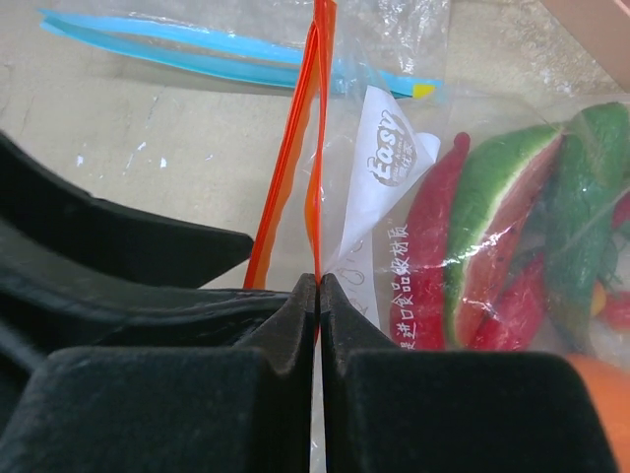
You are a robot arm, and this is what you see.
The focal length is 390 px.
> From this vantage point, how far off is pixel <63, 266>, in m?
0.090 meters
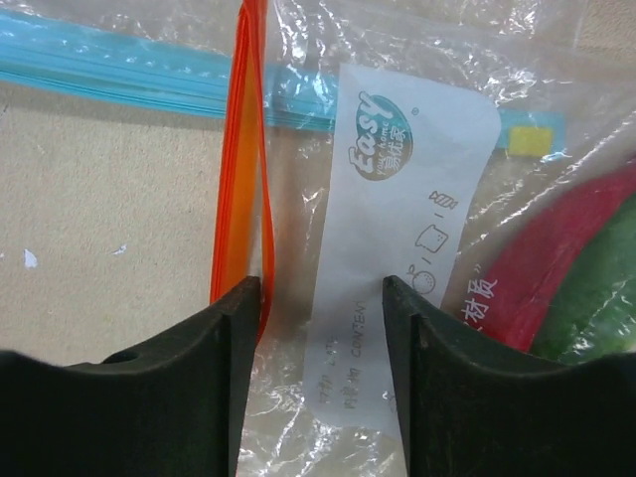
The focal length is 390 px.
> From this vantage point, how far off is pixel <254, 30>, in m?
0.126 meters
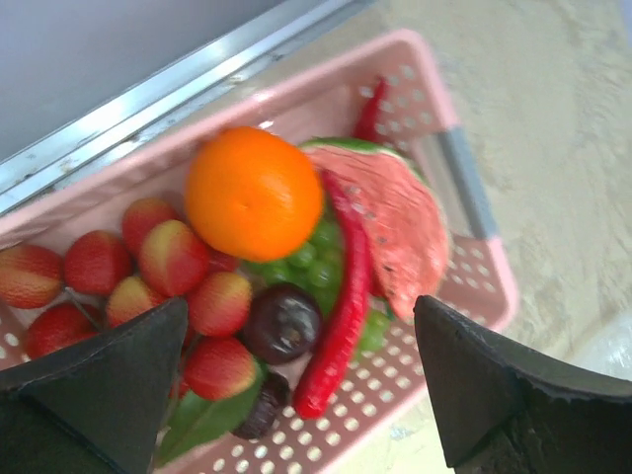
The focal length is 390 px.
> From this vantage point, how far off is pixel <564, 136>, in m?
0.392 meters
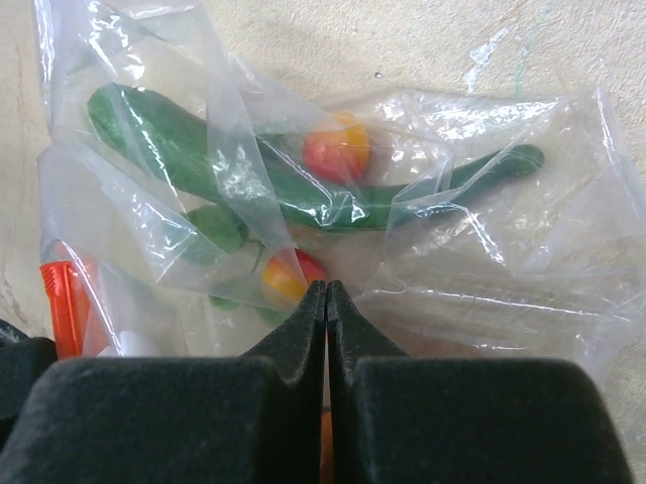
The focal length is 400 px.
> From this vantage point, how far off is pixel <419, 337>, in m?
0.159 meters
